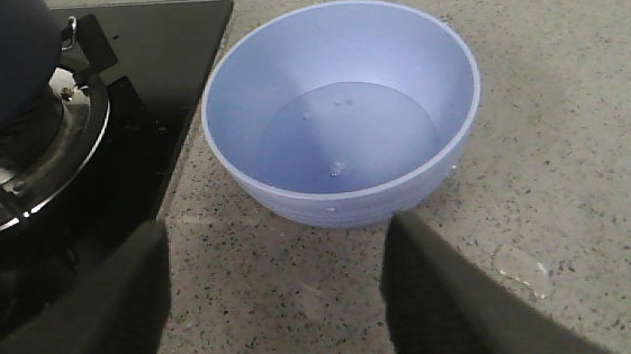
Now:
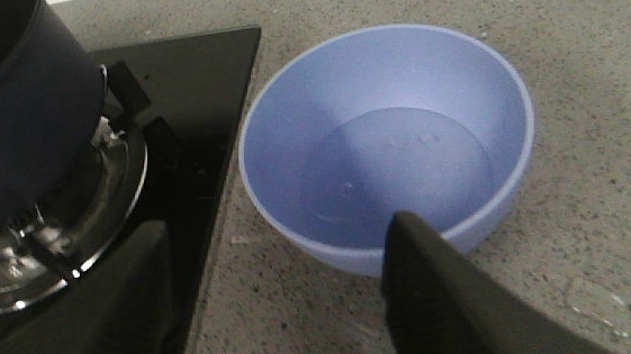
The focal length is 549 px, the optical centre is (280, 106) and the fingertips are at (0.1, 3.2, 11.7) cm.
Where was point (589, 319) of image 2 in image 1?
[513, 281]
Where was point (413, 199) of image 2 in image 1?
[362, 164]
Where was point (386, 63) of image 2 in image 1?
[351, 37]
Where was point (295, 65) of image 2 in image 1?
[264, 30]
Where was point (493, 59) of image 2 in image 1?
[451, 39]
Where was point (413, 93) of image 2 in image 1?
[373, 70]
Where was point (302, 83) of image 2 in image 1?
[268, 49]
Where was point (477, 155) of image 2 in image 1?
[426, 128]
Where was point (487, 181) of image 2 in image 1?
[432, 150]
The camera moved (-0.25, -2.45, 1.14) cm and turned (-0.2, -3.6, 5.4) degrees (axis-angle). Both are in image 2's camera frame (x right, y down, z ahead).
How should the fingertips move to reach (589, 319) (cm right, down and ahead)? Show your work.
Match in image 1: (513, 281)
Lens distortion: small
Corrected for the turn = (513, 281) rotated by (0.2, 3.6, -5.4) degrees = (571, 259)
Disparity in y = 259 − 319 = -60 px
Pixels from centre = 259 − 106 = 153 px
Depth = (focal length × move down − pixels from centre × move ahead) / disparity = (549 × (-2.45) − 153 × 1.14) / (-60) = (-1345.05 − 174.42) / (-60) = -1519.47 / (-60) = 25.3 cm
Right of the camera ≈ 14.1 cm
Down from the camera ≈ 9.7 cm
From the fingertips = (right, down, depth) − fingertips = (14.1, 9.7, 25.3) − (0.1, 3.2, 11.7) = (14.0, 6.5, 13.6) cm
Would closing now pinch that exact spot? no
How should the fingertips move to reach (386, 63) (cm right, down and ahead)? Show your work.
Match in image 1: (351, 37)
Lens distortion: small
Corrected for the turn = (351, 37) rotated by (0.2, 3.6, -5.4) degrees = (379, 26)
Disparity in y = 26 − 63 = -37 px
Pixels from centre = 26 − 106 = -80 px
Depth = (focal length × move down − pixels from centre × move ahead) / disparity = (549 × (-2.45) − (-80) × 1.14) / (-37) = (-1345.05 − (-91.2)) / (-37) = -1253.85 / (-37) = 33.9 cm
Right of the camera = (x − centre x) × depth / focal length = (386 − 280) × 33.9 / 549 = 6.5 cm
Down from the camera = (y − centre y) × depth / focal length = (63 − 106) × 33.9 / 549 = -2.7 cm
From the fingertips = (right, down, depth) − fingertips = (6.5, -2.7, 33.9) − (0.1, 3.2, 11.7) = (6.4, -5.9, 22.2) cm
Would closing now pinch that exact spot? no
